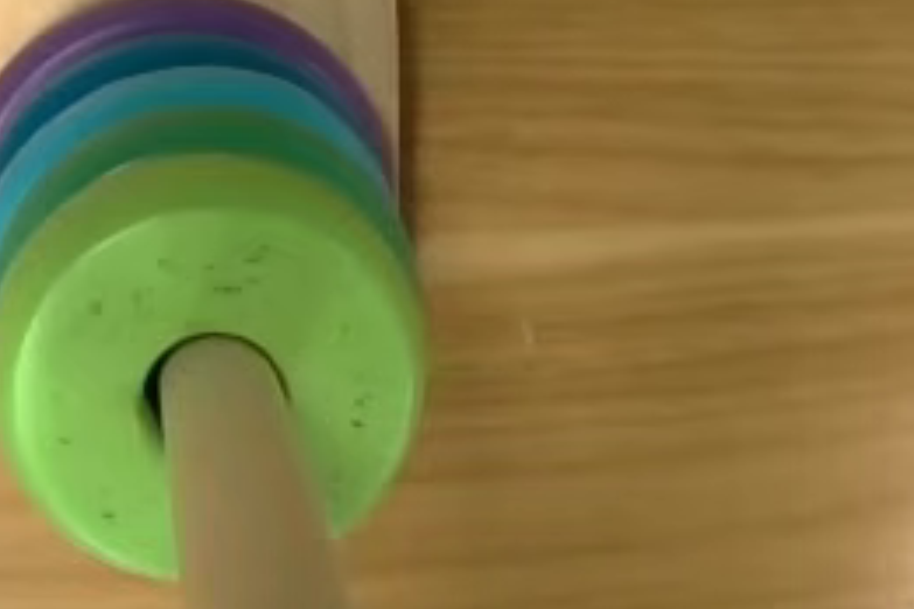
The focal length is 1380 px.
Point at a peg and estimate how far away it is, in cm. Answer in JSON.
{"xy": [264, 579], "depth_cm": 11.4}
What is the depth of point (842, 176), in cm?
29.8
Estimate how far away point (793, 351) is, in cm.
30.9
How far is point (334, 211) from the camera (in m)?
0.16
